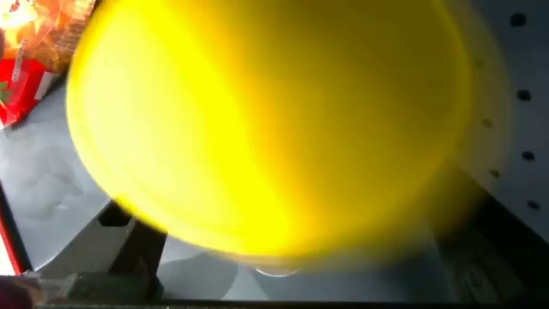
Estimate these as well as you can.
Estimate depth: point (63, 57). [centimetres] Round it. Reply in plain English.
The depth of point (63, 57) is 30 cm.

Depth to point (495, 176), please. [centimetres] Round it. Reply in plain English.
Point (495, 176) sits 18 cm from the camera.

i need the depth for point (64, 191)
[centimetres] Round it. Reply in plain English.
The camera sees point (64, 191) at a depth of 26 cm.

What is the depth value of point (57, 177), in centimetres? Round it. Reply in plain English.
From where the picture was taken, point (57, 177) is about 26 cm away.

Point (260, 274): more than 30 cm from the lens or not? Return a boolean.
False

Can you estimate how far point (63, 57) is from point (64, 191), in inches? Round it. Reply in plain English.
The estimated distance from point (63, 57) to point (64, 191) is 6 in.

